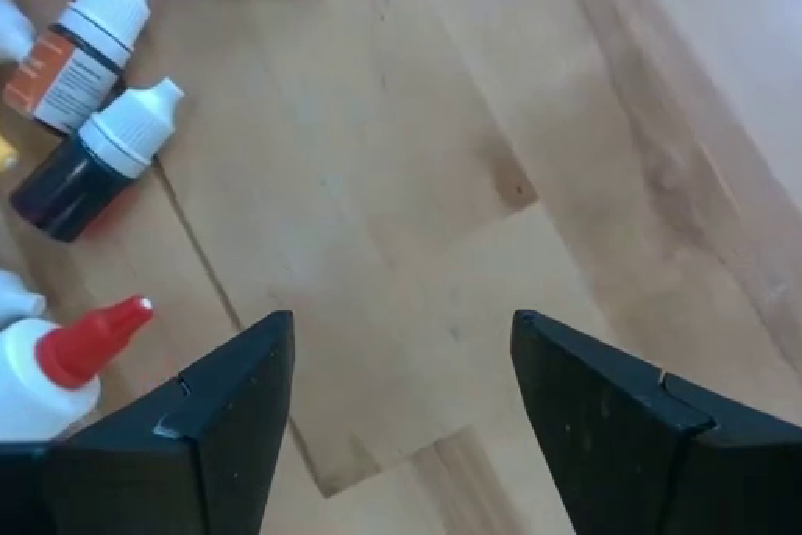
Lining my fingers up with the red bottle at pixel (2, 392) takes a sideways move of 8.9cm left.
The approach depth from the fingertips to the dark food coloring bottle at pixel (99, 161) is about 2.7cm.
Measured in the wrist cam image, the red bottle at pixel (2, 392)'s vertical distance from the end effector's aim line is 1.1cm down.
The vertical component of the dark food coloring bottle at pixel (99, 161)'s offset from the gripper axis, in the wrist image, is 3.4cm up.
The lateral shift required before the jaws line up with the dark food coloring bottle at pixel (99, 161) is 7.6cm left.
